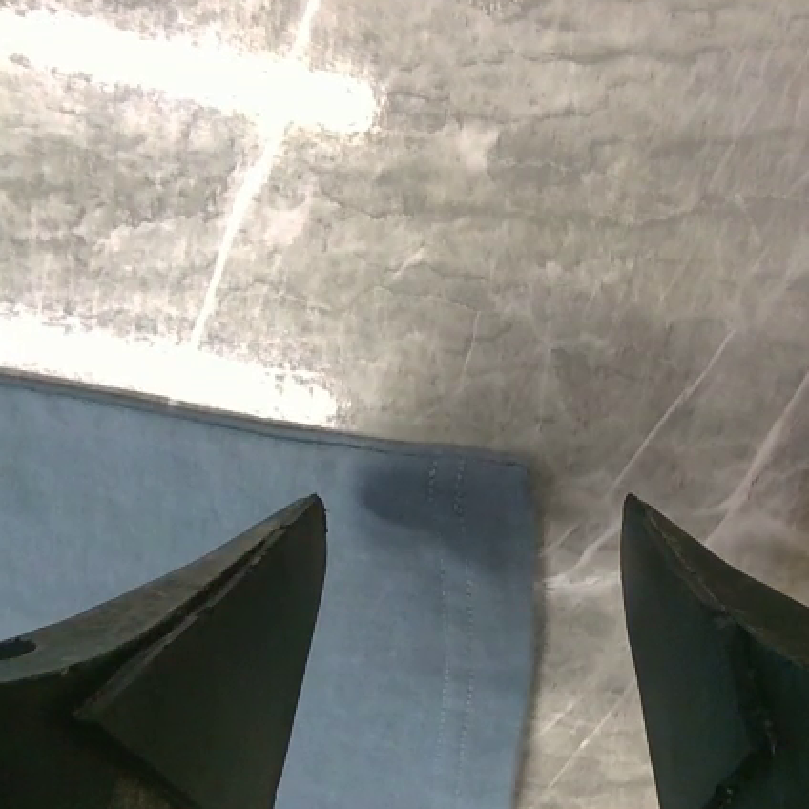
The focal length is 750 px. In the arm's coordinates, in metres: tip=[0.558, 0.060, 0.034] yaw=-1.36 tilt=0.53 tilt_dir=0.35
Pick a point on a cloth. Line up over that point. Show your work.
Cloth: pixel (29, 497)
Where the gripper would land: (477, 487)
Error right in the picture: about -0.105 m
Error up in the picture: about -0.007 m
Picture right, in the arm's axes = (cos(yaw), sin(yaw)) = (cos(-1.36), sin(-1.36)) = (0.209, -0.978)
Picture up, in the arm's axes = (-sin(yaw), cos(yaw)) = (0.978, 0.209)
Move = error right * picture right + error up * picture up = -0.105 * (0.209, -0.978) + (-0.007) * (0.978, 0.209) = (-0.029, 0.101) m
New position = tip + move = (0.558, 0.060) + (-0.029, 0.101) = (0.529, 0.161) m
Length of the move = sqrt((-0.029)^2 + 0.101^2) = 0.105 m
Already lined up (within 0.02 m)? 0.105 >= 0.02, so no
